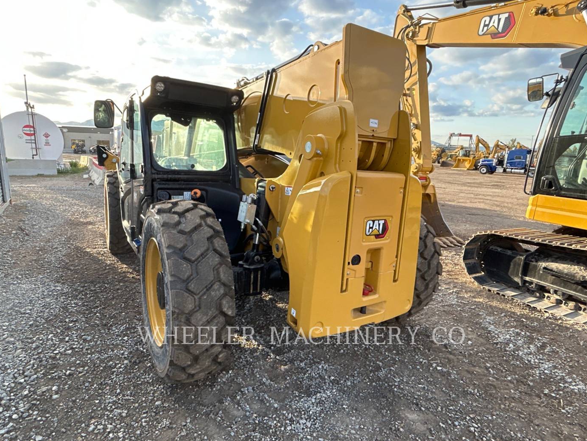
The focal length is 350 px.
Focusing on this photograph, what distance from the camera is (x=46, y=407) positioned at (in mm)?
2288

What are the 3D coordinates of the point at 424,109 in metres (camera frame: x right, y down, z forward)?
(2.37, -2.00, 6.25)

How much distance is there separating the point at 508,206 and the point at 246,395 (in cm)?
1291

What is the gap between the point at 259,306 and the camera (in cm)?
377

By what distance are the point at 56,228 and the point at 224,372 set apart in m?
6.35

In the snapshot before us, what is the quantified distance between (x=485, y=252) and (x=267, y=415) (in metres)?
3.69

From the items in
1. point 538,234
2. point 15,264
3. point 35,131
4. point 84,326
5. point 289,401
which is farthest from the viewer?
point 35,131

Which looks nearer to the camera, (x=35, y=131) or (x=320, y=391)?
(x=320, y=391)

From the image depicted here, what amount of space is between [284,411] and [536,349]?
250 centimetres

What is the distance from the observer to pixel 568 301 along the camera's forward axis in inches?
149

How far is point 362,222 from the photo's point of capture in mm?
2303

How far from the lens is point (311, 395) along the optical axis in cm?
251

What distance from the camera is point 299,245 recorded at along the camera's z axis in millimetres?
2281

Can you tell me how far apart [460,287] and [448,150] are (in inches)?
1633

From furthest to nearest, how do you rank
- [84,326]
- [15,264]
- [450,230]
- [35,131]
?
1. [35,131]
2. [450,230]
3. [15,264]
4. [84,326]

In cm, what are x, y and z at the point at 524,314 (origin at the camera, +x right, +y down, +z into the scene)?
(265, 108, 401)

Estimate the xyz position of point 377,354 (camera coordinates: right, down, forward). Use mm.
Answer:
(728, 1160, 3035)

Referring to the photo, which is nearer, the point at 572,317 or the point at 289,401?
the point at 289,401

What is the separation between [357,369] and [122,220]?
3.84 meters

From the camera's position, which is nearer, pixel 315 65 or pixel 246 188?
pixel 315 65

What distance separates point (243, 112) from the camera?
12.1ft

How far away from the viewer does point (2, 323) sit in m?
3.32

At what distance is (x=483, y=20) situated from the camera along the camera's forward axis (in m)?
4.95
